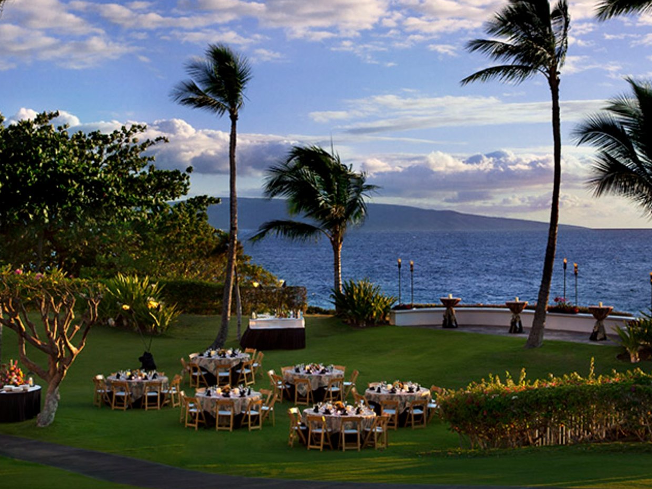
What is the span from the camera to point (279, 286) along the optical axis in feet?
117

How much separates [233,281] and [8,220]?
12.5 m

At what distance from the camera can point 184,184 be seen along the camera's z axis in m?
43.1

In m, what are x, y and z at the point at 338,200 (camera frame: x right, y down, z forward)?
(0.51, -1.86, 33.34)

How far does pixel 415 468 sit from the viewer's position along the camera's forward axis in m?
12.9

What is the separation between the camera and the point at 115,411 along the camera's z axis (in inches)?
798

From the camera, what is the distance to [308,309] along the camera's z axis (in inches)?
1602

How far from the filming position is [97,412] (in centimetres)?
2000

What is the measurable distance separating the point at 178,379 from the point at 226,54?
11.7 metres

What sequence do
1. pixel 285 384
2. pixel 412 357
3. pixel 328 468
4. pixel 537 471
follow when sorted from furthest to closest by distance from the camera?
pixel 412 357, pixel 285 384, pixel 328 468, pixel 537 471

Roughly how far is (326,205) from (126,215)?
37.6 feet

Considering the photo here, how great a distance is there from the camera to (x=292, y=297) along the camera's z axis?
115 ft

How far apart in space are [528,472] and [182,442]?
26.1 feet

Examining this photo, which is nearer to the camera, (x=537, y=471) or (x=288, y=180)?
(x=537, y=471)

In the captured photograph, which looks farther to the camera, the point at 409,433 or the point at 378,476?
the point at 409,433

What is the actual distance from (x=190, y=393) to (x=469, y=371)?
8.13m

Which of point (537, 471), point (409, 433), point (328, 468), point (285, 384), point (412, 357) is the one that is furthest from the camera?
point (412, 357)

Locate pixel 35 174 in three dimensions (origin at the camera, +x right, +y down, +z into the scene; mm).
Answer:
(-13193, -3164, 36347)

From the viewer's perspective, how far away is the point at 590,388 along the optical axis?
559 inches

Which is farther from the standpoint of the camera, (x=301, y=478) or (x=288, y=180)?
(x=288, y=180)

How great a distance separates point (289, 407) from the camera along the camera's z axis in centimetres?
2149

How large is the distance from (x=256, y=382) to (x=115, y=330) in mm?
9083

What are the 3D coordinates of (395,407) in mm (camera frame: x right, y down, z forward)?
(1642, 3825, 18739)
